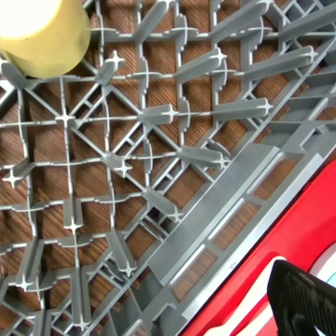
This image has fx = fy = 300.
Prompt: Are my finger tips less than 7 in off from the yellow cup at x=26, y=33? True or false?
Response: True

